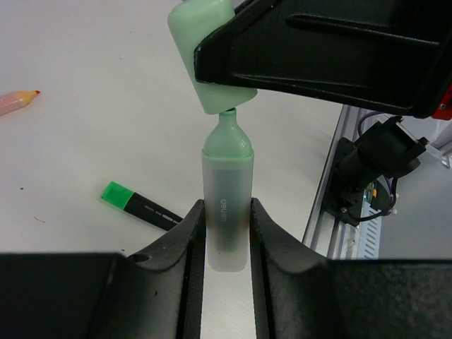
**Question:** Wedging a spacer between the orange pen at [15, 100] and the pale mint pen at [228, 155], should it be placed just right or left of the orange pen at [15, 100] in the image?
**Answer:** right

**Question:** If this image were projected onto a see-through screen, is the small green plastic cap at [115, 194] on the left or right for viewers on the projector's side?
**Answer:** left

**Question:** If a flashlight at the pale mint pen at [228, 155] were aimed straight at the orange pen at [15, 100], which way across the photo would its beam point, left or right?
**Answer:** left

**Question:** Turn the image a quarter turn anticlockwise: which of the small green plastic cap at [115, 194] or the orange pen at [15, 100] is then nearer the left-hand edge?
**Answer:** the orange pen

